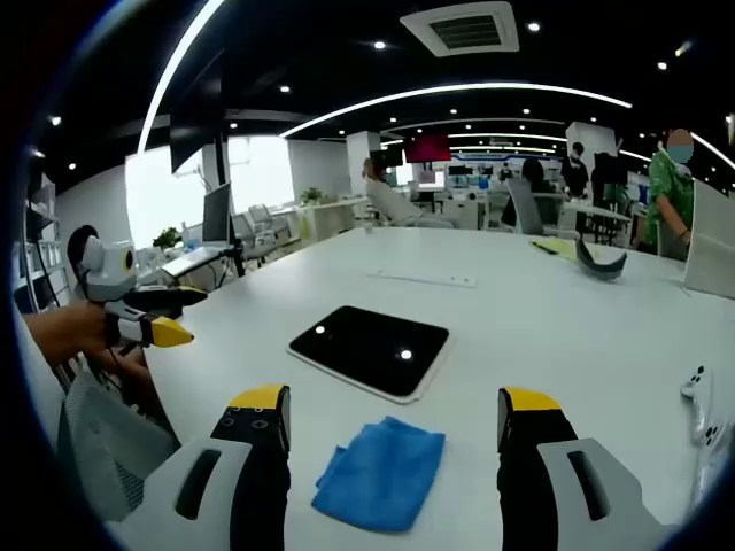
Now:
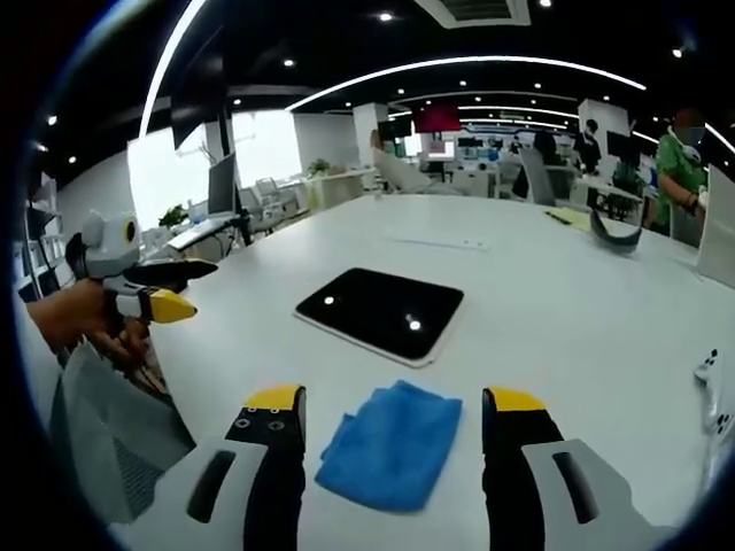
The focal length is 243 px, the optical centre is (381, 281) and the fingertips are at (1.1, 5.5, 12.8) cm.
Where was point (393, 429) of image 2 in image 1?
[381, 461]
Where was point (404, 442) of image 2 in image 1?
[392, 472]
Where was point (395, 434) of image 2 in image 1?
[384, 465]
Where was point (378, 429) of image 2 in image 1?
[368, 461]
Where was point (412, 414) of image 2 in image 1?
[399, 448]
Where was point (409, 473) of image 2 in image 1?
[397, 499]
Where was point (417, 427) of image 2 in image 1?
[404, 459]
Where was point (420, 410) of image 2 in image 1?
[407, 444]
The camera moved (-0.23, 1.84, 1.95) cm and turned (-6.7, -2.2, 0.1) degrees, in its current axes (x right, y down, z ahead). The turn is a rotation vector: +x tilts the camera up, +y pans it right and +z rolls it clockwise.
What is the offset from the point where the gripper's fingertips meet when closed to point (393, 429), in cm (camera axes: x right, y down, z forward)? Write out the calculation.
Match in image 1: (381, 461)
Lens distortion: too large to triangulate
Depth ≈ 17.5 cm
Right of the camera ≈ 1.0 cm
Down from the camera ≈ 12.4 cm
Offset = (right, down, depth) - fingertips = (1.0, 12.4, 17.5) - (1.1, 5.5, 12.8) = (-0.1, 6.9, 4.7) cm
Would closing now pinch that exact spot? no
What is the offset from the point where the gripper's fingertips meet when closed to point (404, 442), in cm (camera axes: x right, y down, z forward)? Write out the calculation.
Match in image 1: (392, 472)
Lens distortion: too large to triangulate
Depth ≈ 16.9 cm
Right of the camera ≈ 2.0 cm
Down from the camera ≈ 13.4 cm
Offset = (right, down, depth) - fingertips = (2.0, 13.4, 16.9) - (1.1, 5.5, 12.8) = (0.9, 7.9, 4.1) cm
Would closing now pinch that exact spot? no
